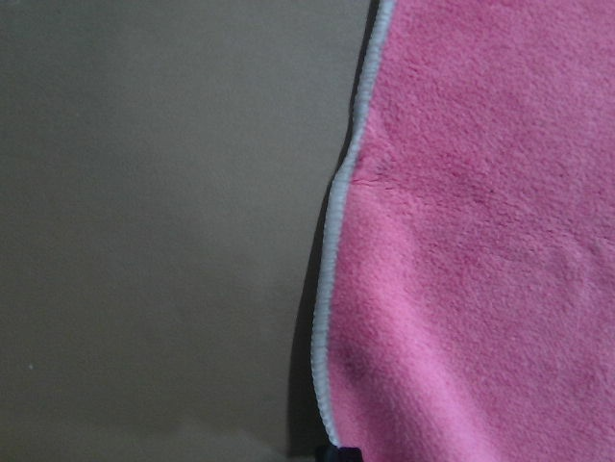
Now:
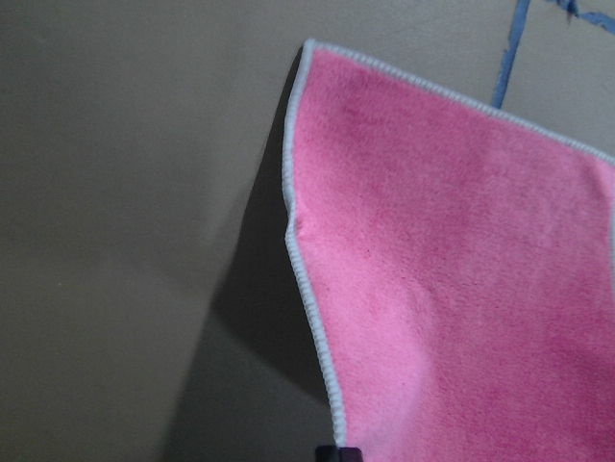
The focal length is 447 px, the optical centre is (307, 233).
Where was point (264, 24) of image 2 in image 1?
out of view
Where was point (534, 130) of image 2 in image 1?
out of view
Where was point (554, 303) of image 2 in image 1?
out of view
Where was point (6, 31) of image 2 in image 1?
out of view
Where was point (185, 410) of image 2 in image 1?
out of view
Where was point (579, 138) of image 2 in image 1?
out of view
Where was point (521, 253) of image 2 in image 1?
out of view
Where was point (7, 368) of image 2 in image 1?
out of view
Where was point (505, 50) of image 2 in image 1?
out of view
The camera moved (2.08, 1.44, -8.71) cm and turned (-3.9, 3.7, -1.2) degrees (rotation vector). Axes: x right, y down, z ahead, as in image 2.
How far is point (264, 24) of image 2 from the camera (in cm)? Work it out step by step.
Same point in image 1: out of view, so can't triangulate
Depth ~ 25.4 cm
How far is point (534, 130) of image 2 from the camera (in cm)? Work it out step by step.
Same point in image 1: out of view, so can't triangulate
Depth ~ 29.8 cm
